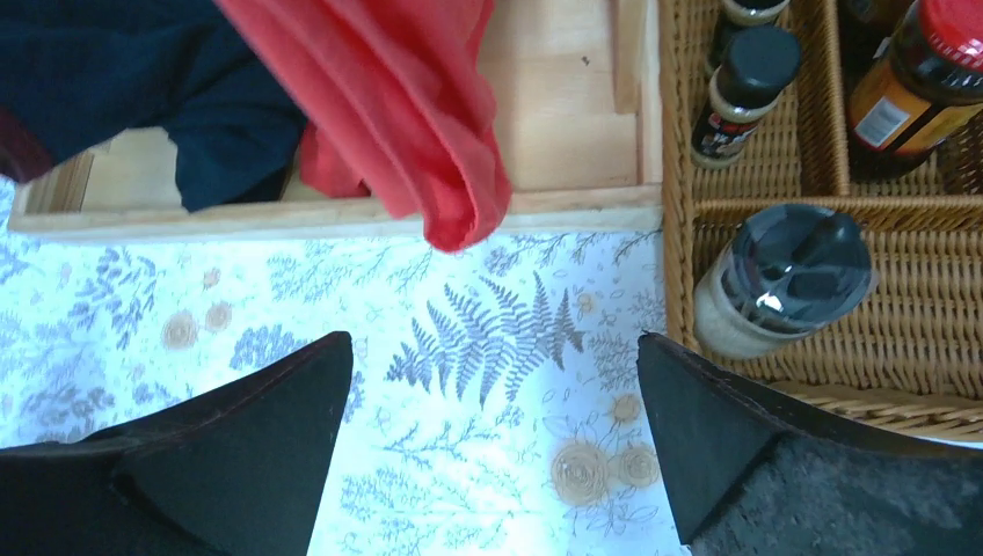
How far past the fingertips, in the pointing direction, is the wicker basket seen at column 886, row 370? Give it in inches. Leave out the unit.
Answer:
3.1
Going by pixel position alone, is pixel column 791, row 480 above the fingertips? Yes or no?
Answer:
No
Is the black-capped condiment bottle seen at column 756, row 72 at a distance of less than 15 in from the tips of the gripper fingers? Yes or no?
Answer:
Yes
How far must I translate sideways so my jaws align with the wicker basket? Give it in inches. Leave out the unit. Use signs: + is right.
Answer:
+9.9
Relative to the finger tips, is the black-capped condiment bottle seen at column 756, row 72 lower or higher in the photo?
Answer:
Higher
